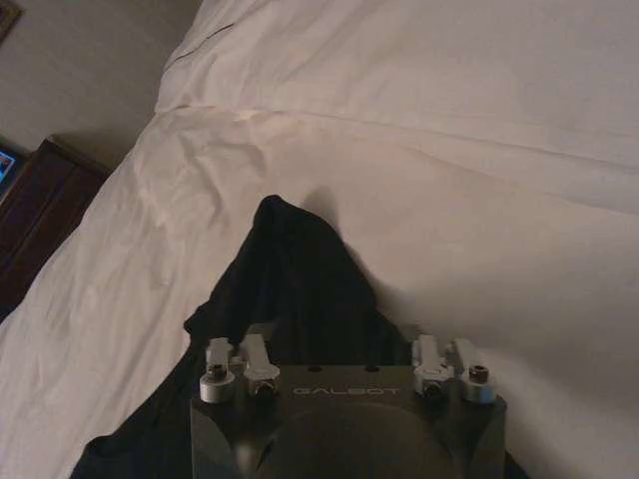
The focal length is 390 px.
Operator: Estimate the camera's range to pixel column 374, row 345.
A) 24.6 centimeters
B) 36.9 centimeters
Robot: A) 24.6 centimeters
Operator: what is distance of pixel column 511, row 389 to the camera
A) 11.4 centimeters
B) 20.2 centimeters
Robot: B) 20.2 centimeters
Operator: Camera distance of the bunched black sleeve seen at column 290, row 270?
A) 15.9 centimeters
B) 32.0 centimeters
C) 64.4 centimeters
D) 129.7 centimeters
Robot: B) 32.0 centimeters
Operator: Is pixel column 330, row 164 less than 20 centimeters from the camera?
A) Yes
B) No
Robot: B) No
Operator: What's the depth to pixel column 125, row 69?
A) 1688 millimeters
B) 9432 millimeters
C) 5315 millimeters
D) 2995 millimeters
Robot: D) 2995 millimeters
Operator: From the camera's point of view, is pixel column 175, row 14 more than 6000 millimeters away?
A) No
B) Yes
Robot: A) No
